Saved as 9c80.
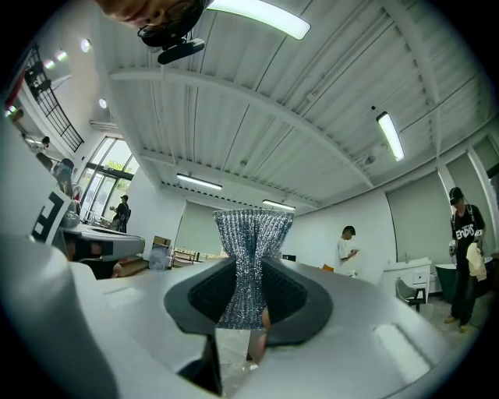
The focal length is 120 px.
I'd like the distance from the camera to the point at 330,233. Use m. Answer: around 3.21 m
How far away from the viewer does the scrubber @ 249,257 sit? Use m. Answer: around 0.10 m
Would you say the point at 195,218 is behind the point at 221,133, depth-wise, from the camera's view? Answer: yes
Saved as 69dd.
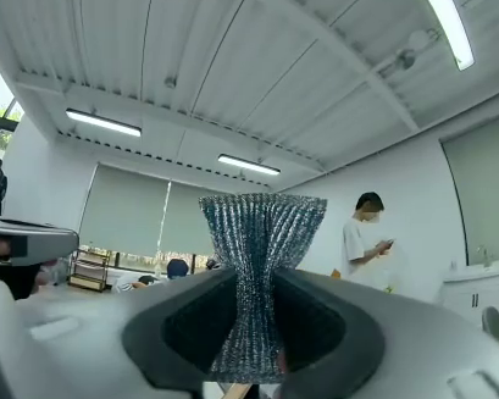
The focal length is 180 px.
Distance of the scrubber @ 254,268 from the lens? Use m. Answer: around 0.10 m
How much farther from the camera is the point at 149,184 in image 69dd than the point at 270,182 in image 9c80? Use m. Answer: 0.84 m
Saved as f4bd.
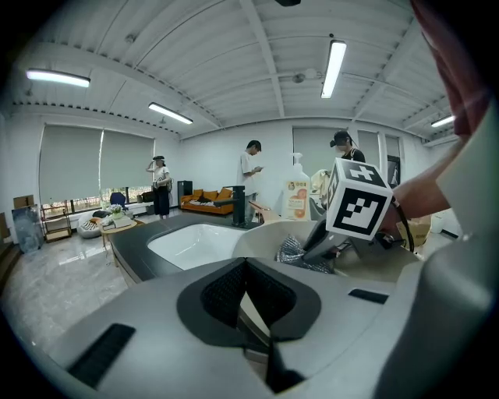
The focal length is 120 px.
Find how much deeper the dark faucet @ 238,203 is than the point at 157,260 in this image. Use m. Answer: around 0.26 m
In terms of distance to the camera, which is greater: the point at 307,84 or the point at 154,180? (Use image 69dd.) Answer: the point at 154,180
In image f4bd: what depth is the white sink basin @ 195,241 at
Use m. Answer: around 0.48 m
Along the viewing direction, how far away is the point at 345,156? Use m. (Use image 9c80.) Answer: around 1.60 m
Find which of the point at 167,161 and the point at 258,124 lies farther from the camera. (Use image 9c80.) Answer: the point at 167,161
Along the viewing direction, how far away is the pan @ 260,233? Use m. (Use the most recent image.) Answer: around 0.23 m
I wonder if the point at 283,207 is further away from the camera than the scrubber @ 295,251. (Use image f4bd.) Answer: yes
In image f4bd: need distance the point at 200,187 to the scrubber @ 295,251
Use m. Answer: around 4.10 m
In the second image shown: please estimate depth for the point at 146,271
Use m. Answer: around 3.60 m
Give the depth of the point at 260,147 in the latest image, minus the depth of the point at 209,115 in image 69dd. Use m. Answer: -0.55 m
